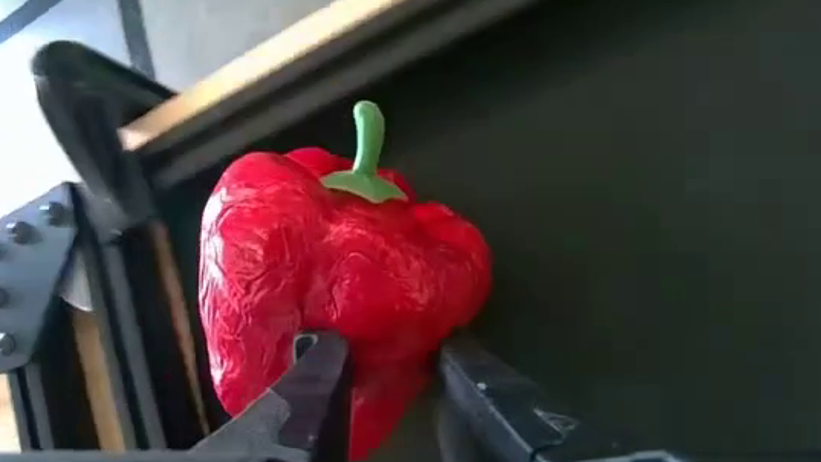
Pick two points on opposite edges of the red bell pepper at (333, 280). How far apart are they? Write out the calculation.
True size ~ 6.6 cm
Endpoints: (212, 380), (430, 202)
Size in the image = sqrt((430 - 212)**2 + (380 - 202)**2) = 281 px
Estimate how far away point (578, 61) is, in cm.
13.7
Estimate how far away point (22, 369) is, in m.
0.195
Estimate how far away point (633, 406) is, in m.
0.130
